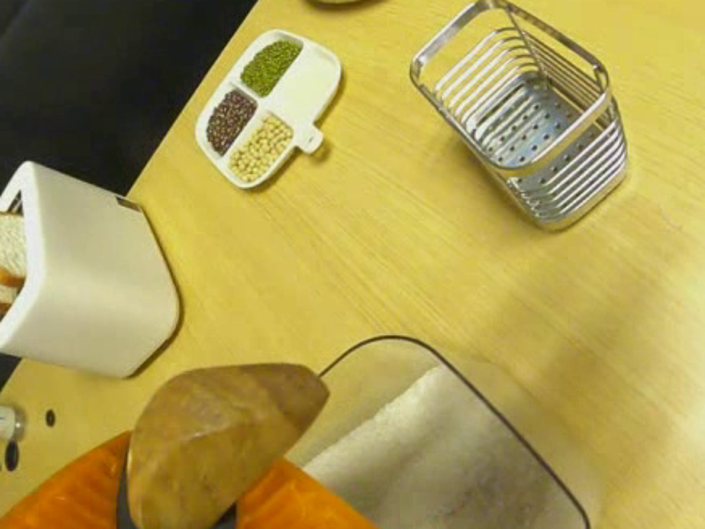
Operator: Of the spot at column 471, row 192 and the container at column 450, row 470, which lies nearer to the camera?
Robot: the container at column 450, row 470
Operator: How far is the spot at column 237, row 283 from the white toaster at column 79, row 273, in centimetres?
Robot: 13.6 cm
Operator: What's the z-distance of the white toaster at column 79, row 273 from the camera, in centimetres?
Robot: 37.3 cm
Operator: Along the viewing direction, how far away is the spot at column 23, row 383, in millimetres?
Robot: 632 mm
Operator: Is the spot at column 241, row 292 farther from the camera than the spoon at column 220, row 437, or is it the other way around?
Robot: the spot at column 241, row 292
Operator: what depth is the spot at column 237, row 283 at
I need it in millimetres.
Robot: 444 mm
